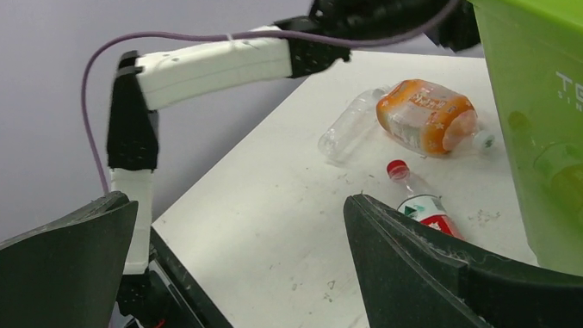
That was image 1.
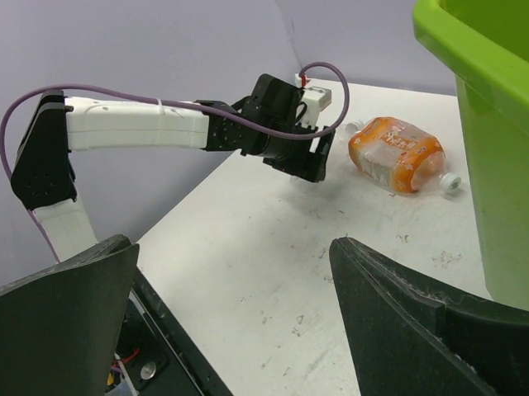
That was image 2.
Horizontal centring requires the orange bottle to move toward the left.
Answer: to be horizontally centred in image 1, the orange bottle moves left.
